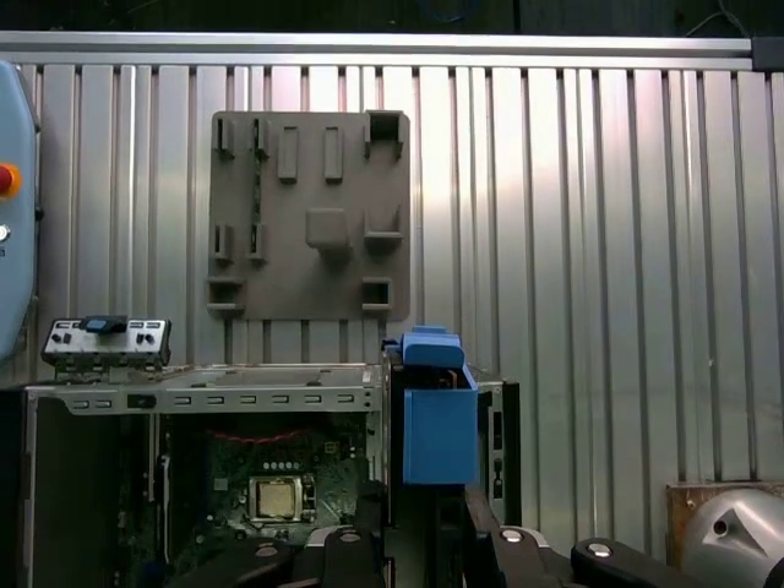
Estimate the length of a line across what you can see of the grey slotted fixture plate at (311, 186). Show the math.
Actual size ≈ 21.4 cm
Edge pixels: (309, 113), (309, 319)
Size in the image = 319 - 113 = 206 px
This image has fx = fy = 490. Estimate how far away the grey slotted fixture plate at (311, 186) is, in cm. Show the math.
Distance from the camera = focal length * actual size / size in the image = 490 * 21.4 / 206 = 50.9 cm
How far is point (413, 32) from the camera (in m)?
1.37
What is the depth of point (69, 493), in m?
0.39
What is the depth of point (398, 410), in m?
0.13
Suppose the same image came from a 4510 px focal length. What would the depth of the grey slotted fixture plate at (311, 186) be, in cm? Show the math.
Distance from the camera = focal length * actual size / size in the image = 4510 * 21.4 / 206 = 468.5 cm
